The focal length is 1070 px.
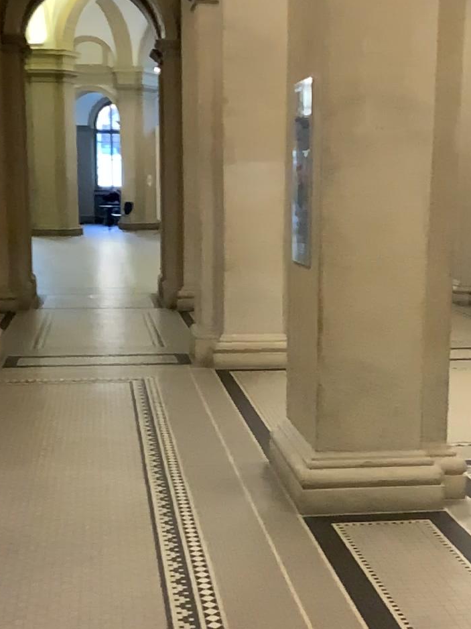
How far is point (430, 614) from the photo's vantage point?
3.92 m

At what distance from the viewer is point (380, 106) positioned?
496 cm

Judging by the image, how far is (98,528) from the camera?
15.7 feet

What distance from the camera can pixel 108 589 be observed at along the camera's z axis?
4.12m

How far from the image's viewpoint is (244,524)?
16.0 ft
